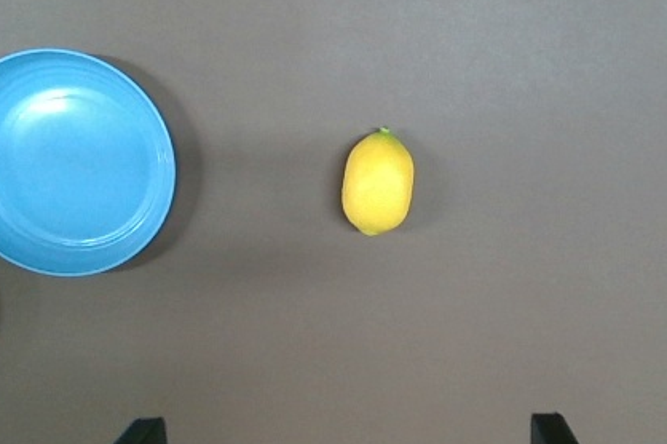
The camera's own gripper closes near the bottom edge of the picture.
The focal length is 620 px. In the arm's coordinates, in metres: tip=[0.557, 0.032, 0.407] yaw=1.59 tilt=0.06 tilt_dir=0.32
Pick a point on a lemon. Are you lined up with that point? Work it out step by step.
Lemon: at (377, 184)
Going straight down, the gripper lands at: (366, 195)
Gap right in the picture ≈ 0.009 m
Gap up in the picture ≈ 0.009 m
Picture right, in the arm's axes = (cos(yaw), sin(yaw)) = (cos(1.59), sin(1.59)) = (-0.019, 1.000)
Picture up, in the arm's axes = (-sin(yaw), cos(yaw)) = (-1.000, -0.019)
Move = gap right * picture right + gap up * picture up = 0.009 * (-0.019, 1.000) + 0.009 * (-1.000, -0.019) = (-0.009, 0.009) m
Target = tip + move = (0.557, 0.032) + (-0.009, 0.009) = (0.548, 0.041) m
Length of the move = sqrt((-0.009)^2 + 0.009^2) = 0.013 m
Lined up (within 0.02 m)? 0.013 < 0.02, so yes
